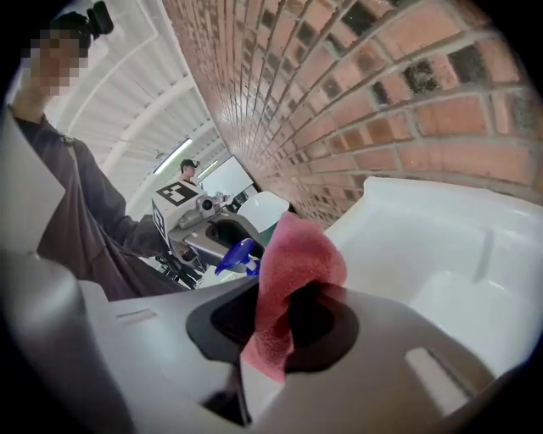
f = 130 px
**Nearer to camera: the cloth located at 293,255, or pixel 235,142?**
cloth located at 293,255

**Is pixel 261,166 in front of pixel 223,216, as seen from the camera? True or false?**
false

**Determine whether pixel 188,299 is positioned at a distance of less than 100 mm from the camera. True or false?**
true

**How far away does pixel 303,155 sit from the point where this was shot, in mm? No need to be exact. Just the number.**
509

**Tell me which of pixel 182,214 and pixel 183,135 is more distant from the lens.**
pixel 183,135

